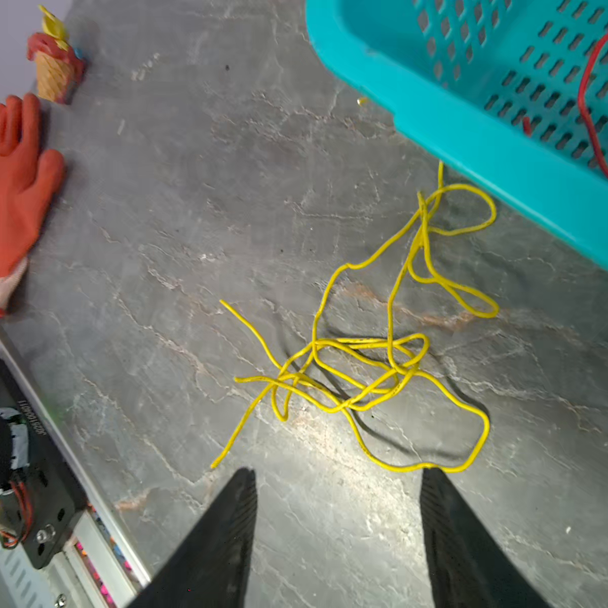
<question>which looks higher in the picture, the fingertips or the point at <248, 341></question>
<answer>The point at <248, 341>.</answer>
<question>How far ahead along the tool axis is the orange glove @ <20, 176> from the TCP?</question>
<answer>29.1 cm.</answer>
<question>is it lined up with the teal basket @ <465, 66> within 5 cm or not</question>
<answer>No.</answer>
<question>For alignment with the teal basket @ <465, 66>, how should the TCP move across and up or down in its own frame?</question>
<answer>Right by 7.4 cm, up by 10.7 cm.</answer>
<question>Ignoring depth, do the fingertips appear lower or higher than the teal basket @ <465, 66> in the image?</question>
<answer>Lower.</answer>
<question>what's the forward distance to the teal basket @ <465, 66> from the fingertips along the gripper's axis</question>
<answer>16.0 cm.</answer>
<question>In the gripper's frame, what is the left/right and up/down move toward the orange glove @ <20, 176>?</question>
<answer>Left by 31.1 cm, up by 3.2 cm.</answer>
